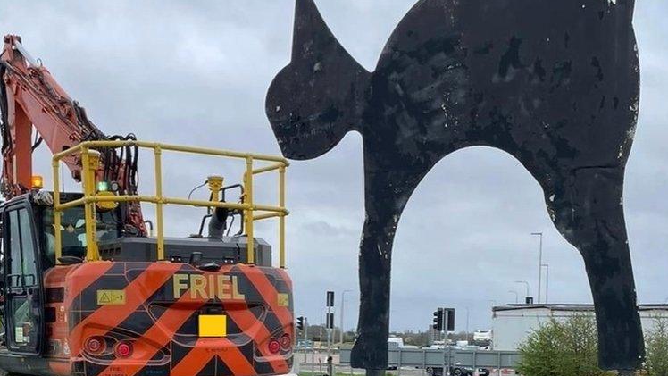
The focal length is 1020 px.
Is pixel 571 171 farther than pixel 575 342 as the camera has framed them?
No

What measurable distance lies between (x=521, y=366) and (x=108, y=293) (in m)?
15.5

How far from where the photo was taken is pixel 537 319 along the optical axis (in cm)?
3321

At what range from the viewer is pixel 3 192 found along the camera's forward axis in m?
12.3

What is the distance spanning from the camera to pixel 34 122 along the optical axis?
12087 millimetres

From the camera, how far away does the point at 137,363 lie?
8538 mm

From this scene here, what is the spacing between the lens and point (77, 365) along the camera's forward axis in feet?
28.1

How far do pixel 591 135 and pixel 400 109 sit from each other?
4.18ft

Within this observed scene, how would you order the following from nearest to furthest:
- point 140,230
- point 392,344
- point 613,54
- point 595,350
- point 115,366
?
point 613,54 < point 115,366 < point 140,230 < point 595,350 < point 392,344

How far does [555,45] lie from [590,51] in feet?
0.73

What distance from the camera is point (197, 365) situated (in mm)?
8674

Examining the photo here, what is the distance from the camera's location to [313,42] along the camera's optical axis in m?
7.09

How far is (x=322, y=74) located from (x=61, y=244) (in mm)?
3536

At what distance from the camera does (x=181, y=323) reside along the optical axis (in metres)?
8.69

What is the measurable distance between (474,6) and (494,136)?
2.80 feet

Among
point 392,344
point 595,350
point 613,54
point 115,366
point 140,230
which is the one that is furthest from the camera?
point 392,344

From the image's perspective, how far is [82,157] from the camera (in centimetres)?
876

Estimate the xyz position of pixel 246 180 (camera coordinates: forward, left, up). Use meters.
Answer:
(9.60, 0.83, 0.07)

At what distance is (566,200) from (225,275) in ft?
11.4

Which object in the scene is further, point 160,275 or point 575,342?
point 575,342

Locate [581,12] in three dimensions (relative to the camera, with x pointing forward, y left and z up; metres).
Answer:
(6.41, -1.56, 1.10)

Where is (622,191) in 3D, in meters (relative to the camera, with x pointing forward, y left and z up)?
(6.40, -1.81, -0.02)

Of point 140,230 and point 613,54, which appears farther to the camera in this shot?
point 140,230
